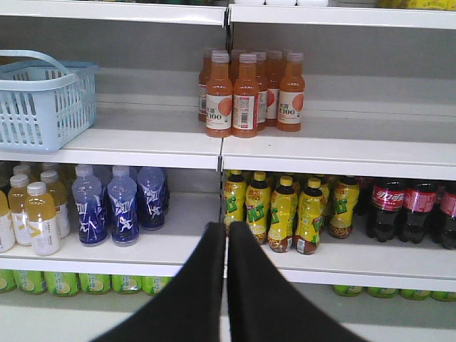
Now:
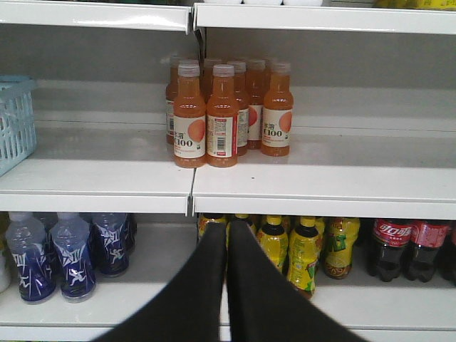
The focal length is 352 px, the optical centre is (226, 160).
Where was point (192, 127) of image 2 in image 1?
[221, 103]
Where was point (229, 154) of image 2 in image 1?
[251, 127]
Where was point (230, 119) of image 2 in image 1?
[252, 97]
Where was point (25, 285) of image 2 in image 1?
[84, 230]
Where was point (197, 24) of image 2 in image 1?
[231, 20]
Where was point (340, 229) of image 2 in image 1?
[342, 194]
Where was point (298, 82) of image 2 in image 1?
[309, 71]
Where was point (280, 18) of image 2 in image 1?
[295, 15]
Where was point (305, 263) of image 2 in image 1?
[311, 218]
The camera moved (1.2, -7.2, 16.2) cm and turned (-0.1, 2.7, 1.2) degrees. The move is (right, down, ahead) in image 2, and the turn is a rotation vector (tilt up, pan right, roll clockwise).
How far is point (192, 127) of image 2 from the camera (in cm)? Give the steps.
Match in image 1: (221, 103)
Lens distortion: small
Corrected for the turn = (221, 103) rotated by (0.1, -2.7, -1.2) degrees = (203, 103)
Shift in y = 103 − 127 = -24 px
Pixels from centre = 103 − 160 = -57 px
Depth = (focal length × move down − pixels from centre × move ahead) ÷ shift = (352 × (-7.2) − (-57) × 16.2) ÷ (-24) = (-2534.4 − (-923.4)) ÷ (-24) = -1611 ÷ (-24) = 67.1 cm
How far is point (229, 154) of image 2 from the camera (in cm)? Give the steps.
Match in image 1: (251, 127)
Lens distortion: small
Corrected for the turn = (251, 127) rotated by (0.1, -2.7, -1.2) degrees = (234, 126)
Shift in y = 126 − 154 = -28 px
Pixels from centre = 126 − 160 = -34 px
Depth = (focal length × move down − pixels from centre × move ahead) ÷ shift = (352 × (-7.2) − (-34) × 16.2) ÷ (-28) = (-2534.4 − (-550.8)) ÷ (-28) = -1983.6 ÷ (-28) = 70.8 cm
